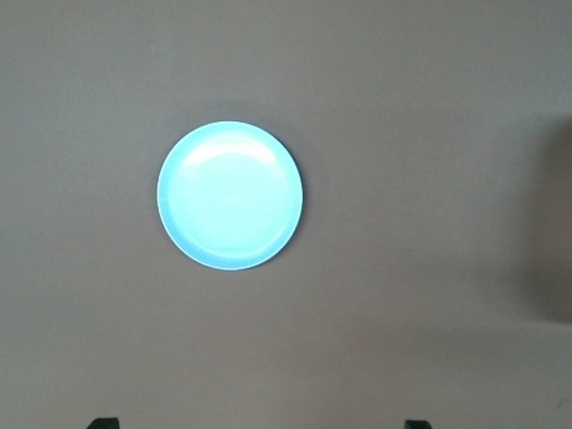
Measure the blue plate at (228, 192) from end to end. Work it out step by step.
True span ≈ 18.7 cm
Edges: (177, 143), (282, 247)
Span in pixels = √((282 - 177)² + (247 - 143)²) = 148 px
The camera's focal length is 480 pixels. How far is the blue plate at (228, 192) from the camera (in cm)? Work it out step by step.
Distance = focal length · true span / span in pixels = 480 · 18.7 / 148 = 60.6 cm
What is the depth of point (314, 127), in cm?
60.3
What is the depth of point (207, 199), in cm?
62.3
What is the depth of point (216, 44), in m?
0.597
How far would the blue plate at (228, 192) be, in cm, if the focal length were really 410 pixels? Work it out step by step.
Distance = focal length · true span / span in pixels = 410 · 18.7 / 148 = 51.8 cm
